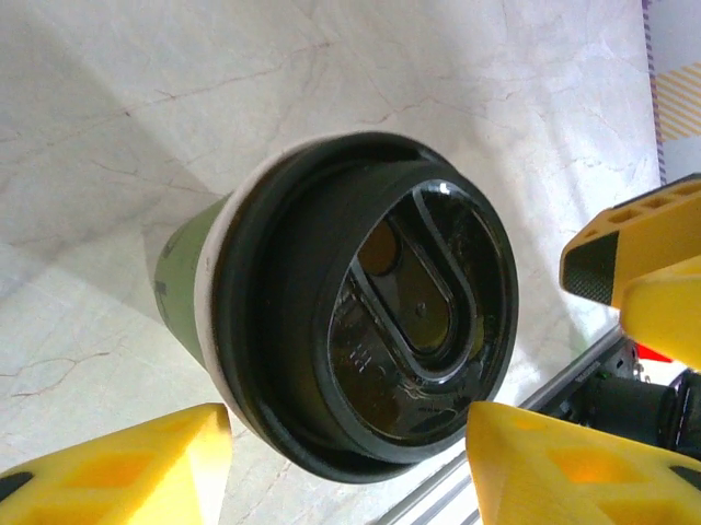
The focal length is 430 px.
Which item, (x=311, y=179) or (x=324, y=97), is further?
(x=324, y=97)

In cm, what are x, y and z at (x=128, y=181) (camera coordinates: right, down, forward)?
(-9.1, -3.5, 18.0)

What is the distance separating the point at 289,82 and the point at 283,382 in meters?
0.18

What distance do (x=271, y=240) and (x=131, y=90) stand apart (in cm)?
13.1

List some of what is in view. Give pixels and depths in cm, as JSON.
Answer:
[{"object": "lid", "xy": [372, 306], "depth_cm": 10.0}]

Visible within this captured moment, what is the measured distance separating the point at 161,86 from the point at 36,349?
0.12m

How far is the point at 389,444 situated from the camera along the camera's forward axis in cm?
10.0

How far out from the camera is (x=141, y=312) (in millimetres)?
183

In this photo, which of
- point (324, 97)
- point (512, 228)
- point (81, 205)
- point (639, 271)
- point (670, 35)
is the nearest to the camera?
point (639, 271)

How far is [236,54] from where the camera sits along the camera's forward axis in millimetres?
208

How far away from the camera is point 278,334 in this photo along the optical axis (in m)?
0.09

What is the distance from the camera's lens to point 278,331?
91mm

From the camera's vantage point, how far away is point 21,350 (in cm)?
15.9

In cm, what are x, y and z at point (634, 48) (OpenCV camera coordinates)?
(33.5, -24.9, 49.0)

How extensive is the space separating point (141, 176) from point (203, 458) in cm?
14.2

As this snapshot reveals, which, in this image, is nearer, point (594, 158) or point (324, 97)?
point (324, 97)

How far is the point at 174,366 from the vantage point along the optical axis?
0.19 m

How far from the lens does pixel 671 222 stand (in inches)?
5.53
